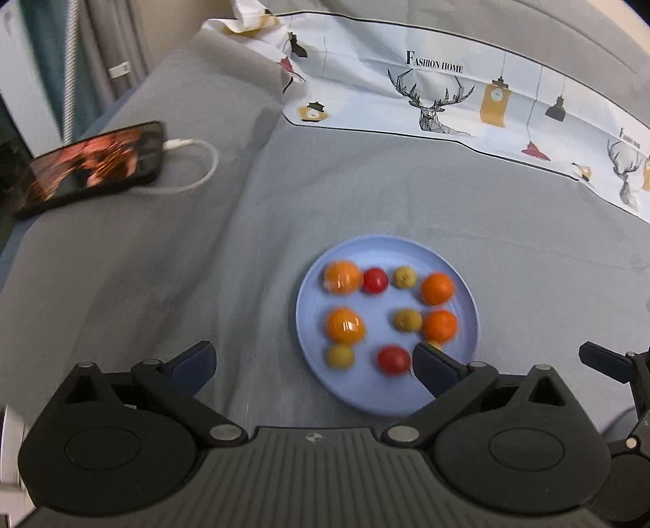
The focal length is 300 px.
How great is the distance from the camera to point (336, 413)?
0.848ft

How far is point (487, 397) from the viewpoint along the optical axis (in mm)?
79

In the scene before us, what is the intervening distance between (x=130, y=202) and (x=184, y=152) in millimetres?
64

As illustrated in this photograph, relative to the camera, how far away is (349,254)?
0.331 metres

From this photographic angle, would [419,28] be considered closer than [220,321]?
No

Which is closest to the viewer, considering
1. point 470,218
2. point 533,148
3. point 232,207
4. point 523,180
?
point 232,207

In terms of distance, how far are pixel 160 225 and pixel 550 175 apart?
25.85 inches

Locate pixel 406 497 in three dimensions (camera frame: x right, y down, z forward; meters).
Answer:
(0.016, 0.040, 0.041)

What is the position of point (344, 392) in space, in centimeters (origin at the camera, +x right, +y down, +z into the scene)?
(2.5, 11.0, 25.9)

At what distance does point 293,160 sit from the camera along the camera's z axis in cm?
43.0

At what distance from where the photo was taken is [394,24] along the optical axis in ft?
1.323

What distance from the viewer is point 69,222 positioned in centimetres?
16.8

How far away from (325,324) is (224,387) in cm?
11.6

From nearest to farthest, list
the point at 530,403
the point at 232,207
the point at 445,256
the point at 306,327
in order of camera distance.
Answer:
1. the point at 530,403
2. the point at 306,327
3. the point at 232,207
4. the point at 445,256

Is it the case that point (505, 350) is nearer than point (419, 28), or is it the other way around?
point (505, 350)

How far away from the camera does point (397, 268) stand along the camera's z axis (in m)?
0.326

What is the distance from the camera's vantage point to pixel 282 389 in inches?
10.37

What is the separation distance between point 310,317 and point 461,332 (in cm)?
16.2

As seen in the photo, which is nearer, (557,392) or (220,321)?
(557,392)

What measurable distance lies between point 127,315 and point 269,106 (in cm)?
31.8

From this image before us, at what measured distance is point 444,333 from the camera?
0.279 meters

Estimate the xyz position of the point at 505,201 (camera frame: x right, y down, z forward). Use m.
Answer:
(0.306, -0.113, 0.413)

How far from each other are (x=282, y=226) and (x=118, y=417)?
322 mm
